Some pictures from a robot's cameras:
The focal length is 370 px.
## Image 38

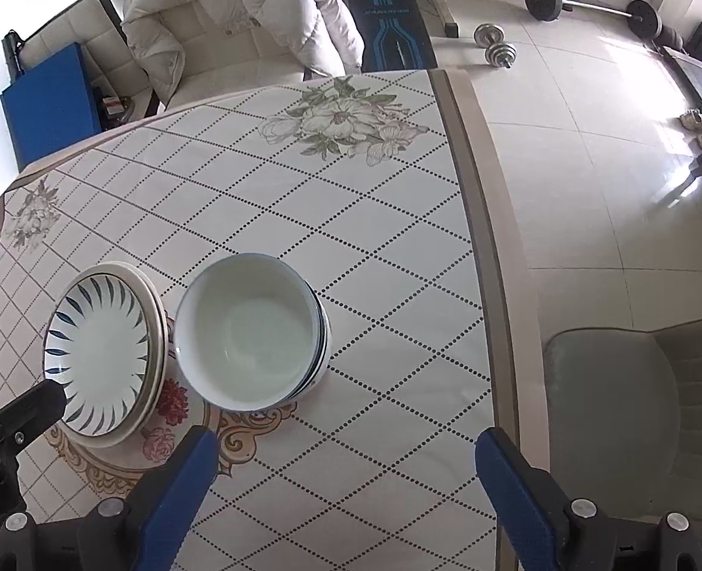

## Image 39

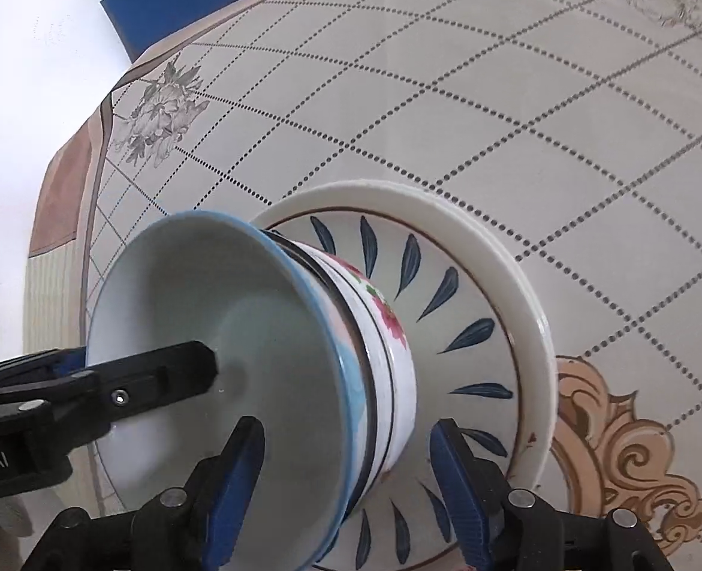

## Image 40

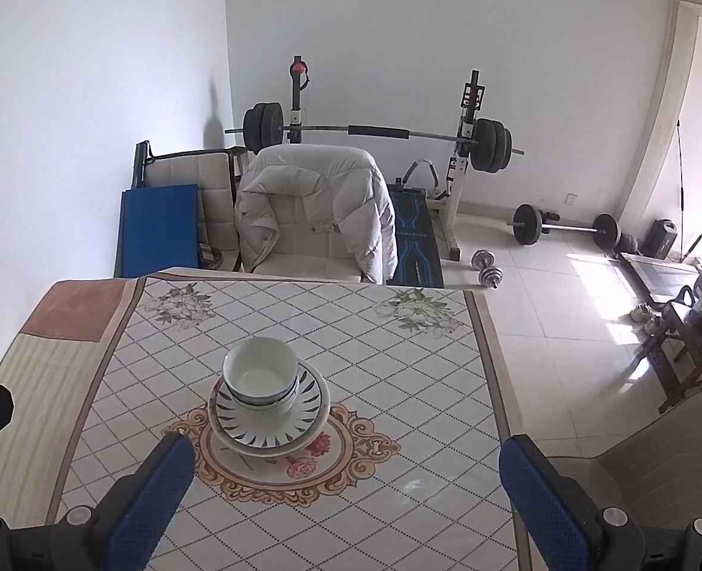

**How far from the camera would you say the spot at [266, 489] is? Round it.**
50 centimetres

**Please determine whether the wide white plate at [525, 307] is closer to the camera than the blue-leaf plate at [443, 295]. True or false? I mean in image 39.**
true

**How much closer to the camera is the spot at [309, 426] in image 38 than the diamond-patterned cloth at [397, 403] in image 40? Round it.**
31 centimetres

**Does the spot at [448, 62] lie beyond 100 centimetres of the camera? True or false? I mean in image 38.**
true

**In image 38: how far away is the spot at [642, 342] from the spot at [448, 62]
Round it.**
134 centimetres

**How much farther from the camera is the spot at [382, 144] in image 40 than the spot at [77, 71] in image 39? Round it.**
170 centimetres

